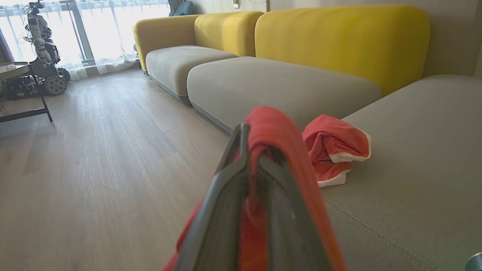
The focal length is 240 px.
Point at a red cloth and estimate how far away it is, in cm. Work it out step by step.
Location: (337, 142)
Opposite edges: (328, 116), (347, 170)
Size in pixels = √((347 − 328)² + (170 − 116)²) = 57 px
Real size ≈ 12.2 cm
Distance = focal length × real size / size in pixels = 240 × 12.2 / 57 = 51.4 cm
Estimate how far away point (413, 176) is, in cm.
47.9
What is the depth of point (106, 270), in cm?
72.3
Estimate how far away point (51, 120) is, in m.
1.867
